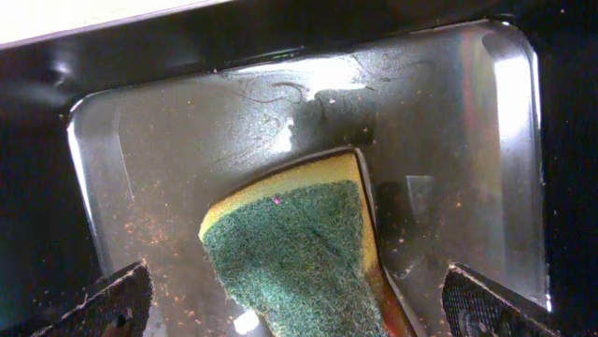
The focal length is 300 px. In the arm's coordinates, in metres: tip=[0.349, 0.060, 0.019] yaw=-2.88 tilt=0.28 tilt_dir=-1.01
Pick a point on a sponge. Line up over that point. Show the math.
Sponge: pixel (287, 232)
Going straight down, the gripper lands at: (295, 278)
Error right in the picture ~ -0.002 m
Error up in the picture ~ 0.016 m
Picture right, in the arm's axes = (cos(yaw), sin(yaw)) = (cos(-2.88), sin(-2.88)) = (-0.966, -0.259)
Picture up, in the arm's axes = (-sin(yaw), cos(yaw)) = (0.259, -0.966)
Move = error right * picture right + error up * picture up = -0.002 * (-0.966, -0.259) + 0.016 * (0.259, -0.966) = (0.006, -0.015) m
Goal = tip + move = (0.349, 0.060) + (0.006, -0.015) = (0.355, 0.045) m
Distance to move = sqrt(0.006**2 + (-0.015)**2) = 0.016 m
Lined up before the move (within 0.02 m)? 0.016 < 0.02, so yes
